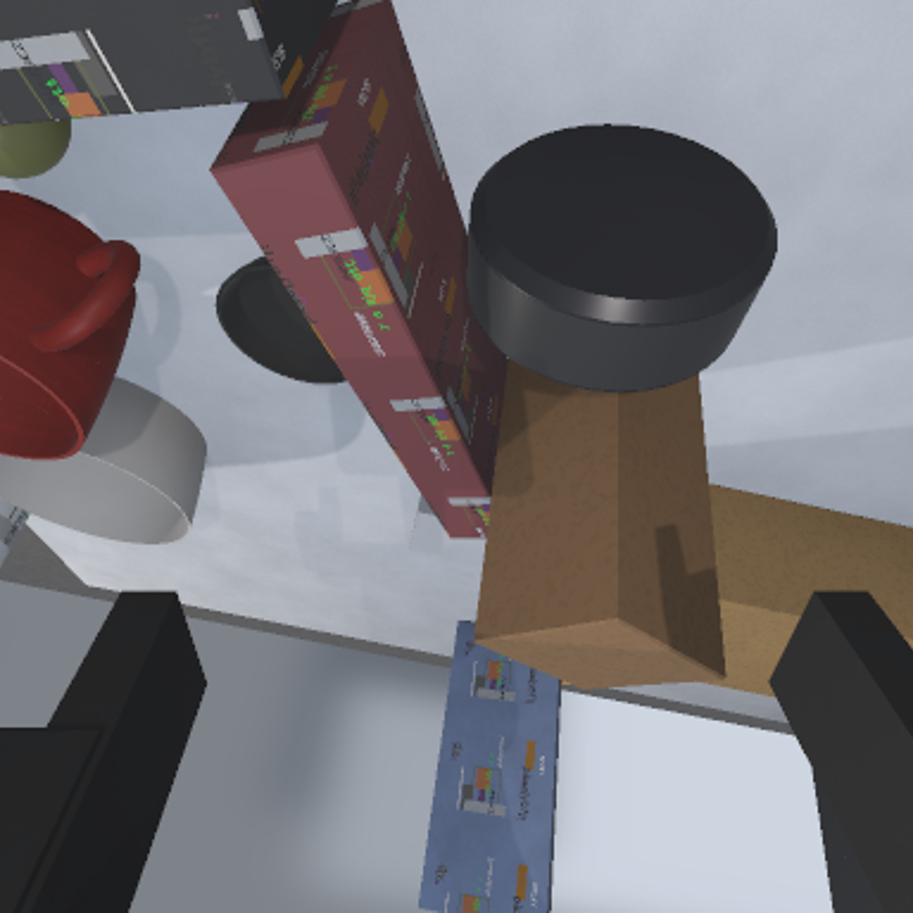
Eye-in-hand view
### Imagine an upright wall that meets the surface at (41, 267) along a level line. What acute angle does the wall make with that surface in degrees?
8°.

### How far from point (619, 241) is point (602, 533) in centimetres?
8 cm.

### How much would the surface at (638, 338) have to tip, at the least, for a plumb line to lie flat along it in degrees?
82°.

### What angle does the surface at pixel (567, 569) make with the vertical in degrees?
0°.

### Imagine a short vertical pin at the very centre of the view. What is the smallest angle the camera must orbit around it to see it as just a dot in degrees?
58°.

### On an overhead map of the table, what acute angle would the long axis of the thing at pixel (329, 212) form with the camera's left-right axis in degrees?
73°.

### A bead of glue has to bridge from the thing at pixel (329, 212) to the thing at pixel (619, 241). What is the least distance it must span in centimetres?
1 cm.

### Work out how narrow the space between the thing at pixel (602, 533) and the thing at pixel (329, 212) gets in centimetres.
1 cm.

